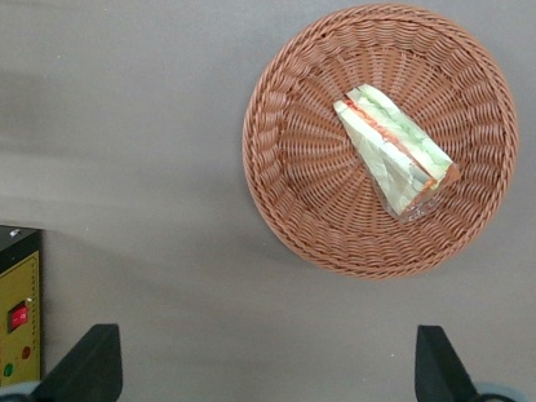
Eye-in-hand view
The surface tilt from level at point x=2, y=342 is 90 deg.
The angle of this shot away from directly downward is 14 deg.
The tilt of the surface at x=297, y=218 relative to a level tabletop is 54 deg.
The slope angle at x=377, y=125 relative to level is 50 deg.
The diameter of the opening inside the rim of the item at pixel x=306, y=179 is 10.8 inches.
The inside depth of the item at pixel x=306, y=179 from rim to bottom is 1.8 inches.
